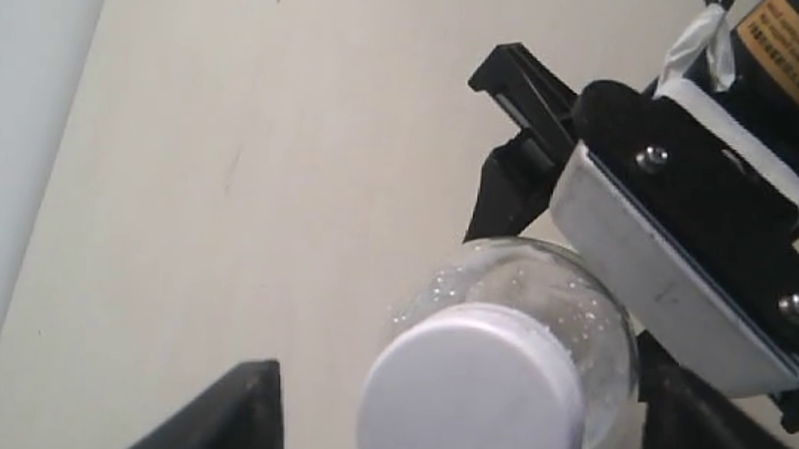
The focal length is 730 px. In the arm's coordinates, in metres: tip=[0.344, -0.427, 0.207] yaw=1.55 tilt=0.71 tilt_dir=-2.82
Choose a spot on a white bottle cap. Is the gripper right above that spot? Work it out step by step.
White bottle cap: pixel (467, 428)
Spot straight below the gripper: (490, 420)
Gap right in the picture ≈ -0.004 m
Gap up in the picture ≈ -0.001 m
Picture right, in the arm's axes = (cos(yaw), sin(yaw)) = (cos(1.55), sin(1.55)) = (0.021, 1.000)
Picture up, in the arm's axes = (-sin(yaw), cos(yaw)) = (-1.000, 0.021)
Move = gap right · picture right + gap up · picture up = -0.004 · (0.021, 1.000) + (-0.001) · (-1.000, 0.021) = (0.001, -0.004) m
Goal = tip + move = (0.344, -0.427) + (0.001, -0.004) = (0.345, -0.431) m
Distance to move = √(0.001² + (-0.004)²) = 0.004 m
Lined up (within 0.02 m)? 0.004 < 0.02, so yes
